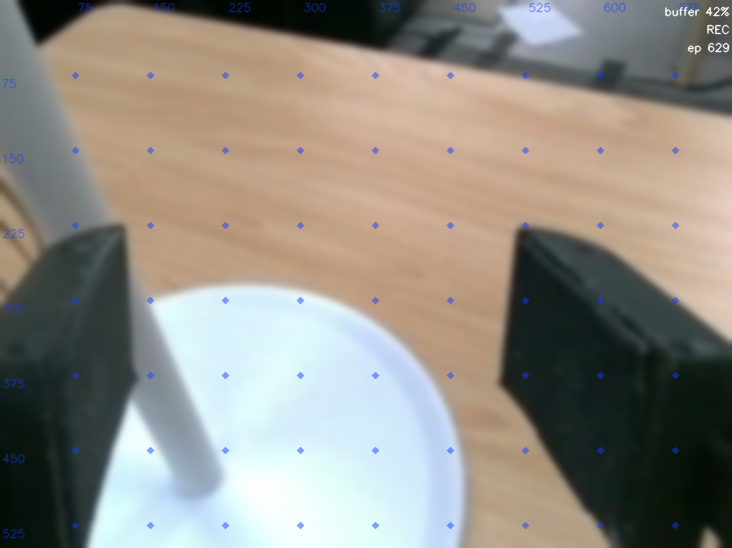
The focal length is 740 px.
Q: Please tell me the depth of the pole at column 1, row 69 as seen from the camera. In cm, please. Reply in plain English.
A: The camera's distance to the pole at column 1, row 69 comes out to 15.0 cm.
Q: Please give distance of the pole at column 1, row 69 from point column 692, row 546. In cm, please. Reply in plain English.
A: The distance from the pole at column 1, row 69 to point column 692, row 546 is 15.0 cm.
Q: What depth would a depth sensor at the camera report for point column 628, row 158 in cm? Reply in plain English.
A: The camera's distance to point column 628, row 158 comes out to 42.7 cm.
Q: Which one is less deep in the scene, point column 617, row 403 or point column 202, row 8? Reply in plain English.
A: Between point column 617, row 403 and point column 202, row 8, the one that comes first in depth is point column 617, row 403.
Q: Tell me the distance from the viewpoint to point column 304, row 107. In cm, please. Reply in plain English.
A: The range from the camera to point column 304, row 107 is 48.9 cm.
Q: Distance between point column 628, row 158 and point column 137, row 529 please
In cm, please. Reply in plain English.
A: Point column 628, row 158 and point column 137, row 529 are 31.9 cm apart.
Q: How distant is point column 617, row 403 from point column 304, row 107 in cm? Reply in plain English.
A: From point column 304, row 107 to point column 617, row 403 it is 43.2 cm.
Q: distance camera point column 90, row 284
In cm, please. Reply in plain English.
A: Point column 90, row 284 appears at a camera distance of 8.4 cm.
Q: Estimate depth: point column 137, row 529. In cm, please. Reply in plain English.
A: Point column 137, row 529 appears at a camera distance of 28.3 cm.
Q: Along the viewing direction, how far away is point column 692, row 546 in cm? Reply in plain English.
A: The z-distance from the camera to point column 692, row 546 is 8.3 cm.
